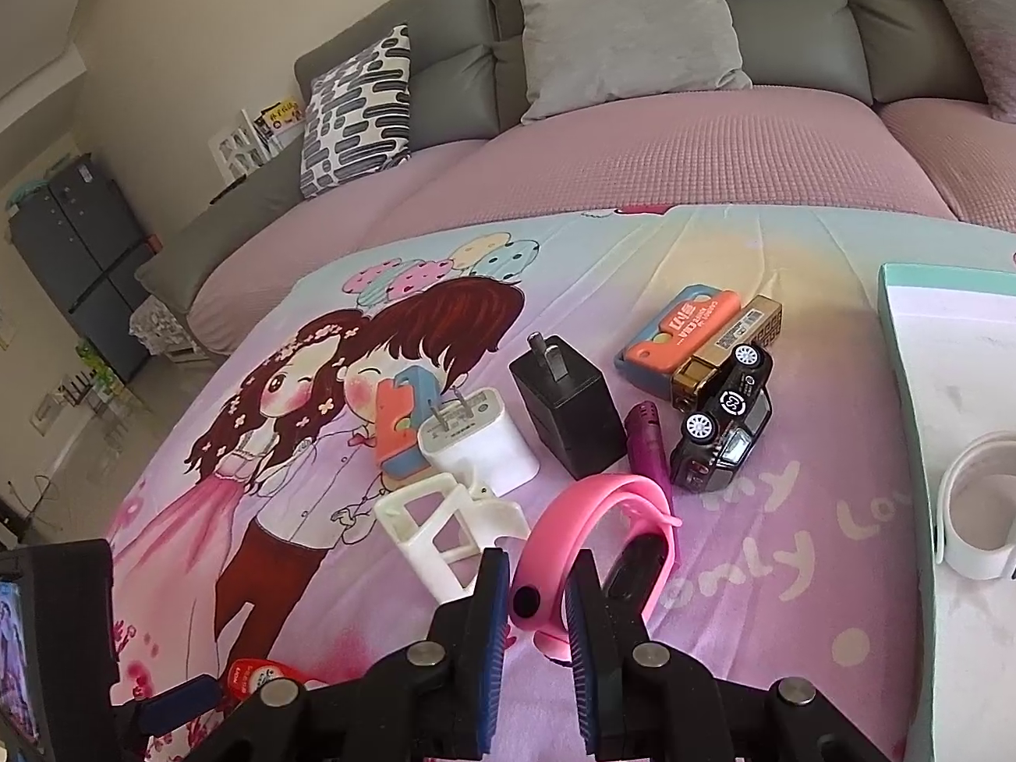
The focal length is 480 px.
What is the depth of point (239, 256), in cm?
96.6
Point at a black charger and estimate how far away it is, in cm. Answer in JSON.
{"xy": [569, 409], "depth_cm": 18.6}
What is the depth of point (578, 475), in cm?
21.3
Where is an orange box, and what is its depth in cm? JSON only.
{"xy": [678, 334], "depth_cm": 22.2}
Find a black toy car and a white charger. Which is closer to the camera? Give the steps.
Black toy car: at (725, 416), depth ≈ 17.5 cm
White charger: at (476, 440), depth ≈ 20.4 cm
Compare the depths: 17.5 < 20.4
Closer: black toy car
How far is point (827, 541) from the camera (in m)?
0.153
